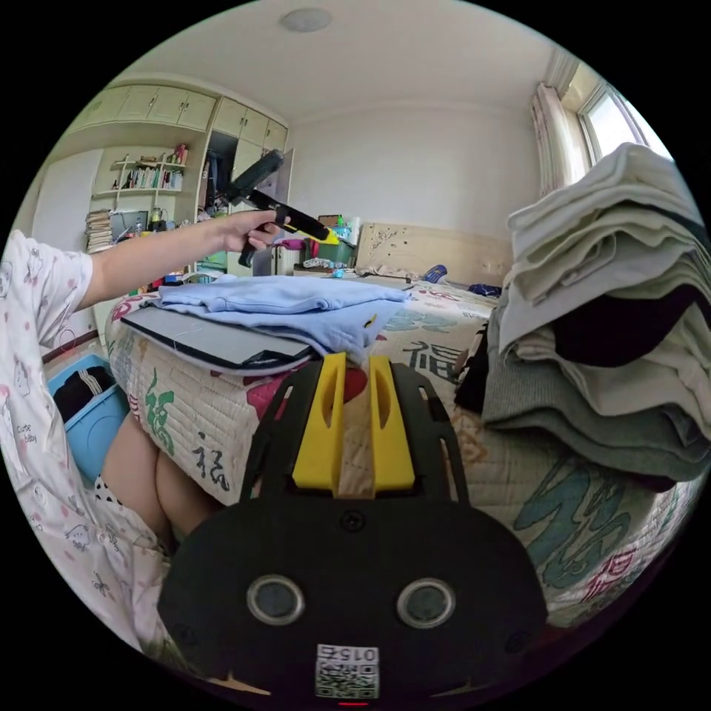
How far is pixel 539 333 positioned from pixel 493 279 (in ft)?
9.498

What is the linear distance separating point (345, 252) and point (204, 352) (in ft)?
9.253

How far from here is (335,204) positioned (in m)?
2.580

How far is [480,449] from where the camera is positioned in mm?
135

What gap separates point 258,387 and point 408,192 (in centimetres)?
317.2

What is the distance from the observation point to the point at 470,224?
2104 mm

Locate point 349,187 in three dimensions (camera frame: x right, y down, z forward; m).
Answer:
(-0.104, -2.537, 2.422)

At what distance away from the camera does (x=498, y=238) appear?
2041mm

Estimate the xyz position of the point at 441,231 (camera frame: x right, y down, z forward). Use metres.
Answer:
(1.112, -1.685, 2.282)

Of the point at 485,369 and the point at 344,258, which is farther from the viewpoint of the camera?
the point at 344,258

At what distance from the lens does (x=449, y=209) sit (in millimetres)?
2136

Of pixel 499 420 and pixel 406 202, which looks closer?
pixel 499 420

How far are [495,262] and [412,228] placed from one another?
1.192 m

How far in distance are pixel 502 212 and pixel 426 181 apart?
1.079 metres

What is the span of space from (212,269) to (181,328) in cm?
301.5

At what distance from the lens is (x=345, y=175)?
7.768 feet

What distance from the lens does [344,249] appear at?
100.91 inches

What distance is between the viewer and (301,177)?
251.4cm

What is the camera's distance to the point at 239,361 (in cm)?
17.2

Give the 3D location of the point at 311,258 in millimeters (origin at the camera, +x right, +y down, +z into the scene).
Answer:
(-616, -1365, 2566)

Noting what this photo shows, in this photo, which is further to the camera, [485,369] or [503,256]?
[503,256]
